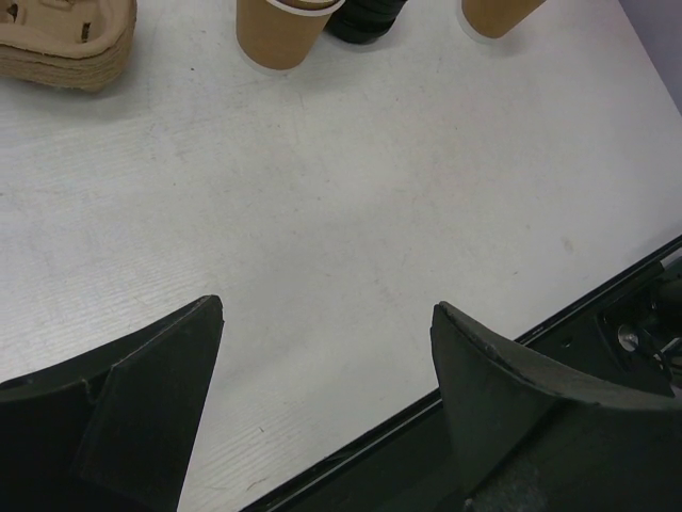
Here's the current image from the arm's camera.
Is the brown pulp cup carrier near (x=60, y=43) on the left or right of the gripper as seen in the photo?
From the hand's current position, the brown pulp cup carrier near (x=60, y=43) is to the left.
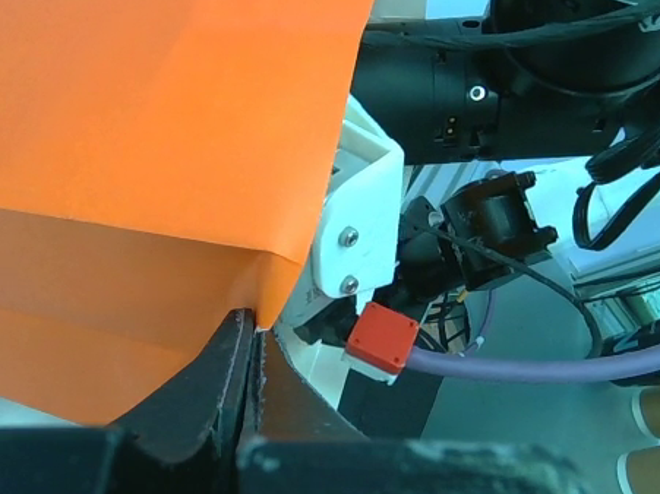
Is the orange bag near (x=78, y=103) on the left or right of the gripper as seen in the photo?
From the hand's current position, the orange bag near (x=78, y=103) is to the left.
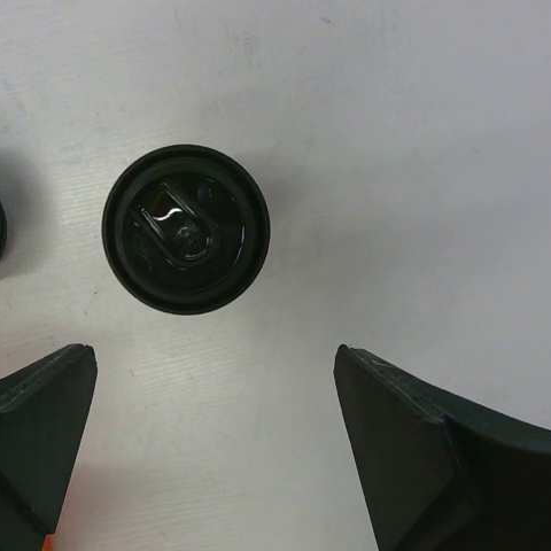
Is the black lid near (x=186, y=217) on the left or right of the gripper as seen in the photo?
From the hand's current position, the black lid near (x=186, y=217) is to the left.
